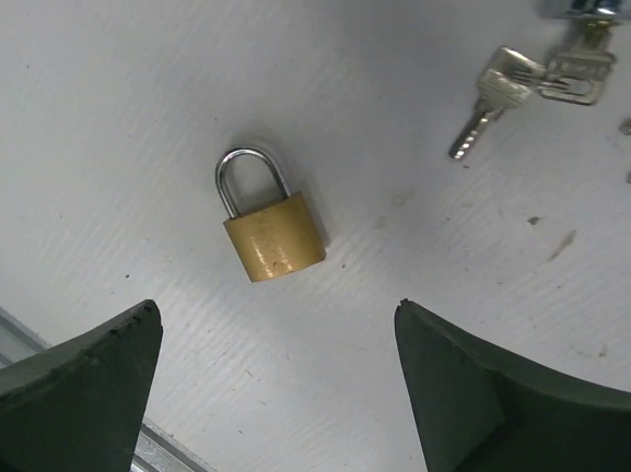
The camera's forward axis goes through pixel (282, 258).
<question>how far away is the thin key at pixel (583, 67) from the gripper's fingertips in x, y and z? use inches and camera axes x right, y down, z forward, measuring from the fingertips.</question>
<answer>(4.0, -3.2, -0.3)</answer>
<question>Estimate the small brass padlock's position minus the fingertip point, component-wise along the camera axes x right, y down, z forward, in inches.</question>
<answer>(0.0, -1.0, 1.3)</answer>
